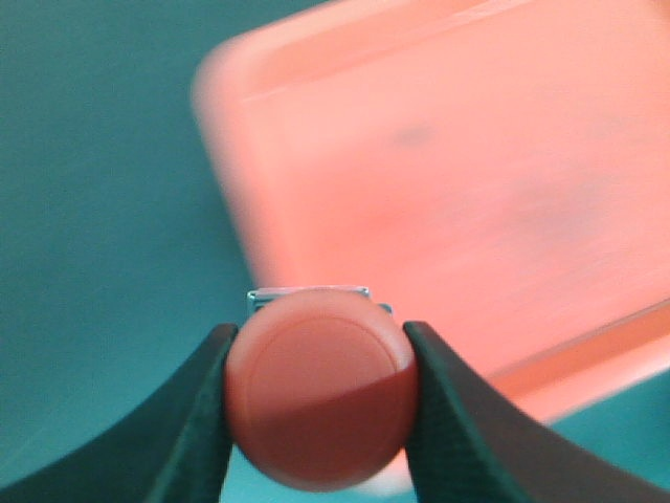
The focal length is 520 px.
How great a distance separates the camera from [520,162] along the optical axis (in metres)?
0.323

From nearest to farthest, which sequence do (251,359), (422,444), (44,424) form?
(422,444), (251,359), (44,424)

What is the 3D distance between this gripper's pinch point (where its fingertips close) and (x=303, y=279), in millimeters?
190

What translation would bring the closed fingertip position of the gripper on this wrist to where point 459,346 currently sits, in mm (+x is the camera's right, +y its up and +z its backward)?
(76, -38, -176)

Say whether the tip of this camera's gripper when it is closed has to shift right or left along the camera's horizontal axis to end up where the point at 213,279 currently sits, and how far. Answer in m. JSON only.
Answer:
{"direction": "left", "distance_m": 0.069}

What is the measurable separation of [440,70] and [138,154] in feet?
0.670

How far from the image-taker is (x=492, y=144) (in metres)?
0.327

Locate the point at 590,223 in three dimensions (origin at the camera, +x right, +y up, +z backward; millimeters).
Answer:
(159, 2, -311)

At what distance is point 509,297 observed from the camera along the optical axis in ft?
0.988

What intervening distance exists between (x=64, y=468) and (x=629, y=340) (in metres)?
0.287

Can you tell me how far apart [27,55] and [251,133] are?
17.1 cm

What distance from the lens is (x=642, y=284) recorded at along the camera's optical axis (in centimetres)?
30.0

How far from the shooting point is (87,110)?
1.132 ft

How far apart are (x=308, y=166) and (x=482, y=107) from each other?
0.387 feet

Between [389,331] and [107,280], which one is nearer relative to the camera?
[389,331]

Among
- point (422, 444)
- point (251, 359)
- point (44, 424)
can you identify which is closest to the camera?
point (422, 444)

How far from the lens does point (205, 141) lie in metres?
0.334

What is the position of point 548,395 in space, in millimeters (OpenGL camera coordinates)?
(111, -84, -260)

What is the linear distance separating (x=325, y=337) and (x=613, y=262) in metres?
0.270

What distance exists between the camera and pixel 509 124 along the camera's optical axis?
330mm

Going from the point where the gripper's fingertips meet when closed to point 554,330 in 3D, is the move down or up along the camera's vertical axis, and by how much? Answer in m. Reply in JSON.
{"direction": "down", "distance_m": 0.028}

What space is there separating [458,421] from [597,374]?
0.741 ft

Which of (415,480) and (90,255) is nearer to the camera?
(415,480)

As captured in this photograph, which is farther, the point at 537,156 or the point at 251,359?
the point at 537,156

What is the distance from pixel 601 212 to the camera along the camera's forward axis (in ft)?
1.026

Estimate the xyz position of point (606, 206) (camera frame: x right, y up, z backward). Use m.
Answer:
(0.169, 0.012, -0.314)

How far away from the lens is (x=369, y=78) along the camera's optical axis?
0.342 metres
